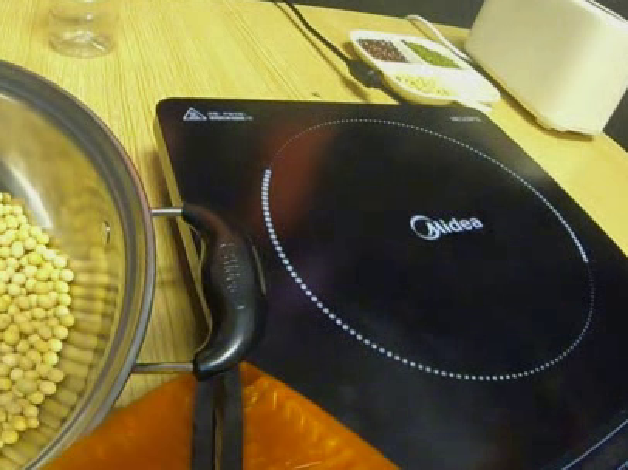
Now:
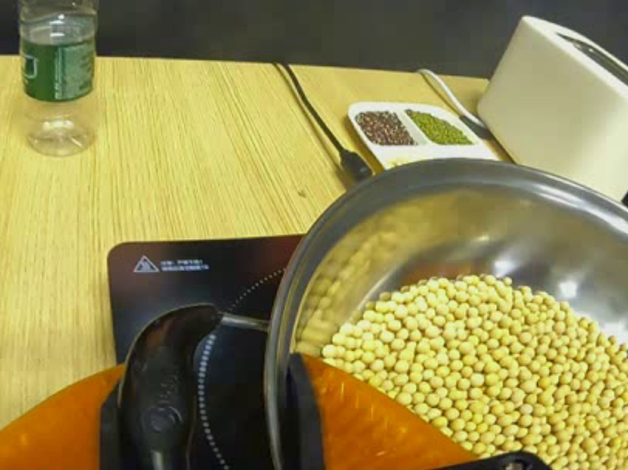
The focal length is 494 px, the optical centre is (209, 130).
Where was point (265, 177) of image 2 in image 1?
[279, 80]
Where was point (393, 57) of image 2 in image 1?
[383, 5]
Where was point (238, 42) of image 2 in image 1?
out of view
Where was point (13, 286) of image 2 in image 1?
hidden
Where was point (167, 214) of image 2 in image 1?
hidden
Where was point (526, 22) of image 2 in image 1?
out of view
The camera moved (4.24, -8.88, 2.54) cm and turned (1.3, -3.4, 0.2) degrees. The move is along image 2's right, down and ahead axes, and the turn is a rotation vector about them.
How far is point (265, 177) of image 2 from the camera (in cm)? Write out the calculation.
Match in image 1: (279, 80)
Lens distortion: too large to triangulate
Estimated depth ≈ 43.0 cm
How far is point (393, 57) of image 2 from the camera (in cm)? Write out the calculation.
Match in image 1: (383, 5)
Lens distortion: too large to triangulate
Estimated depth ≈ 74.2 cm
